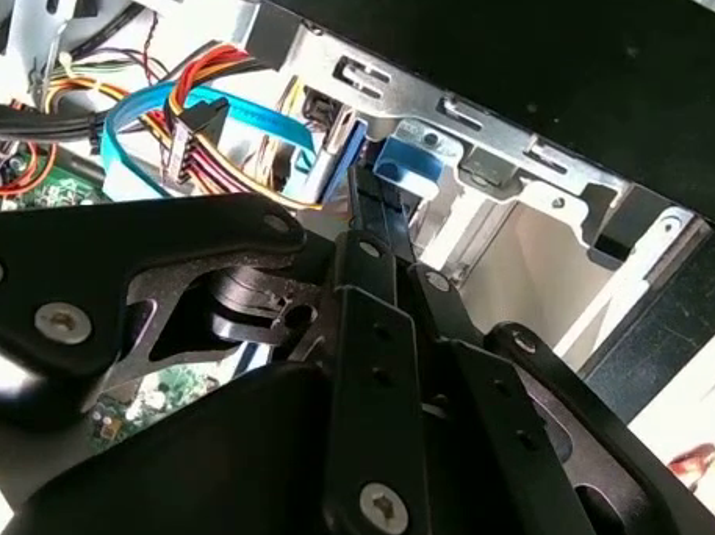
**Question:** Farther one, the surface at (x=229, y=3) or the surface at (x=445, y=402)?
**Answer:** The surface at (x=229, y=3)

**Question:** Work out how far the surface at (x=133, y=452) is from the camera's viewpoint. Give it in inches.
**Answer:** Approximately 2.6 inches

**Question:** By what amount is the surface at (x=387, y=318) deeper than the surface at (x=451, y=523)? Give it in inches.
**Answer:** Approximately 0.9 inches

